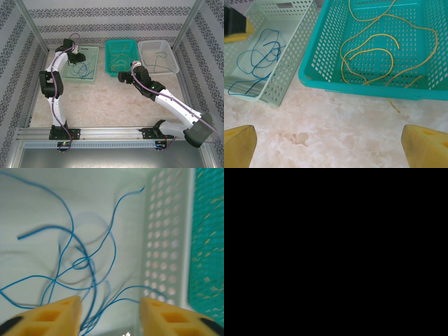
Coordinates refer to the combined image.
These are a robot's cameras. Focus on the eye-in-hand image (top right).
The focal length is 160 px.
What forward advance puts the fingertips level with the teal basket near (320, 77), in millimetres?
Around 231 millimetres forward.
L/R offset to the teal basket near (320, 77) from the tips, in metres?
About 0.016 metres left, I think.
